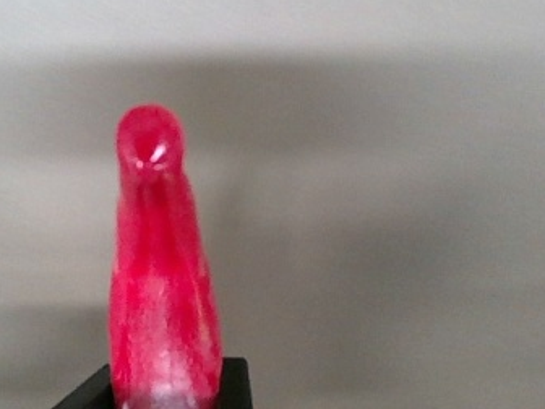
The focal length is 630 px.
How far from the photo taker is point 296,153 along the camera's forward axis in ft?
0.623

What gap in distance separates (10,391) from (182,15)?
0.131 meters

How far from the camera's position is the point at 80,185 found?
0.599 feet

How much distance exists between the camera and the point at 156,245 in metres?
0.132

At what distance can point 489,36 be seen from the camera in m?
0.188

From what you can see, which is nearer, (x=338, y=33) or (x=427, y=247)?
(x=338, y=33)

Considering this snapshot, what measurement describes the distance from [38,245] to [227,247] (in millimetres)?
58

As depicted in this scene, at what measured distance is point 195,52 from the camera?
177 mm

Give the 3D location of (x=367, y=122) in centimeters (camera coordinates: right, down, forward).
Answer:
(2.8, -2.5, 19.0)

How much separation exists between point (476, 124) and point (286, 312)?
82mm

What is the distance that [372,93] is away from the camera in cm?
18.8

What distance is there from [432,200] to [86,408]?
0.120 metres

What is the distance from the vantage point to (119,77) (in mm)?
175

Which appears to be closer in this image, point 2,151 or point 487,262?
point 2,151

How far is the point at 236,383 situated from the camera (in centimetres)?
14.9

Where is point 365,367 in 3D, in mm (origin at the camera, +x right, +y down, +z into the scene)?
(30, 53, 214)

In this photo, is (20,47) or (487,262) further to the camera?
(487,262)
